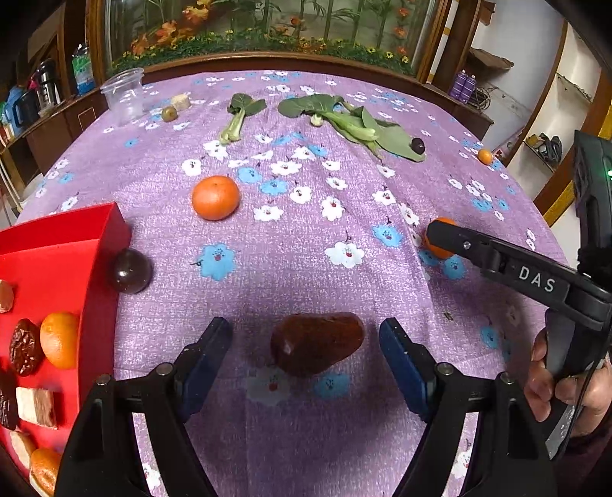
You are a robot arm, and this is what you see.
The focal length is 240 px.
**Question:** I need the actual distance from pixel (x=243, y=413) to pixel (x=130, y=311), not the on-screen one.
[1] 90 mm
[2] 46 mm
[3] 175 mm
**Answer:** [1]

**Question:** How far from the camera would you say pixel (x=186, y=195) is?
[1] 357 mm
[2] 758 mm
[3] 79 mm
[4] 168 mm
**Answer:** [4]

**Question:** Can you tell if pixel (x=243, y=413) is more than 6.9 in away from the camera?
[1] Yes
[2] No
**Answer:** [2]

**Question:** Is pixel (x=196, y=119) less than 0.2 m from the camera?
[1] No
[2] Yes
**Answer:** [1]

